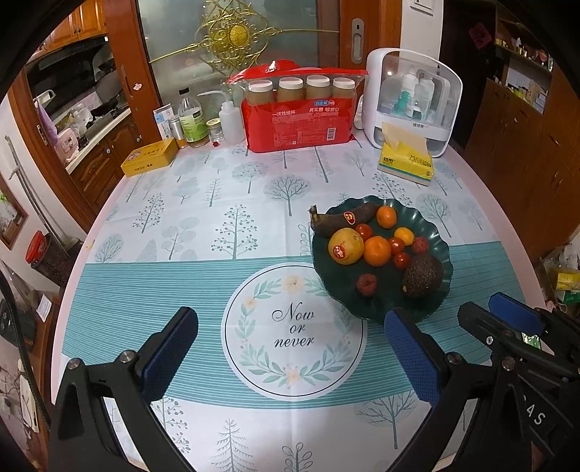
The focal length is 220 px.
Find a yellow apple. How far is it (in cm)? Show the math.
Position in the image: (345, 246)
Endpoints: (333, 233), (359, 259)
Apparent size = √((359 − 333)² + (259 − 233)²) = 37 px
Physical size ≈ 5.2 cm
Depth = focal length × physical size ÷ apparent size = 220 × 5.2 ÷ 37 = 30.9 cm
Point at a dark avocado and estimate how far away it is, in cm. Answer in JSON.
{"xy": [422, 275], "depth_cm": 26.2}
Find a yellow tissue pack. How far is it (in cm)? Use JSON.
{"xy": [406, 156], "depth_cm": 43.0}
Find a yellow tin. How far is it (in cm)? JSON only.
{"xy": [149, 158], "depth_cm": 53.1}
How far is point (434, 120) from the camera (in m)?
0.427
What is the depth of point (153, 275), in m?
0.348
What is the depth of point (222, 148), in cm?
58.4
